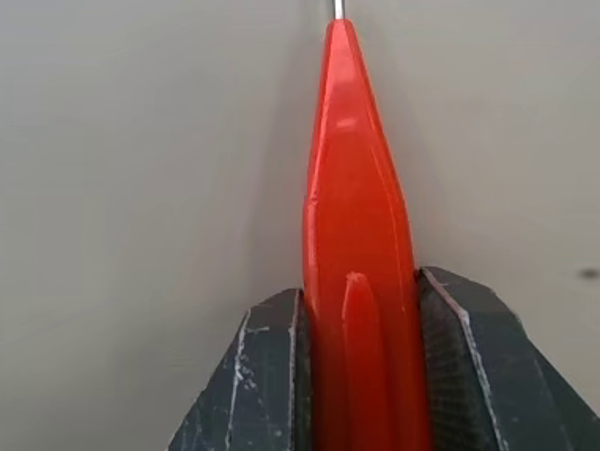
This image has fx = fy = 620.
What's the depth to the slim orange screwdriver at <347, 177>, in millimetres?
99 millimetres
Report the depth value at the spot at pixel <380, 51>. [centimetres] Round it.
12 centimetres
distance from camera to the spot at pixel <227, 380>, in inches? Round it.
3 inches
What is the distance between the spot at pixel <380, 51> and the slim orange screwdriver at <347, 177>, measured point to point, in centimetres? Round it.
4 centimetres
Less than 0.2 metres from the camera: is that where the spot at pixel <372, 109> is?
yes
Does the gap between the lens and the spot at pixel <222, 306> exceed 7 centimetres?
yes
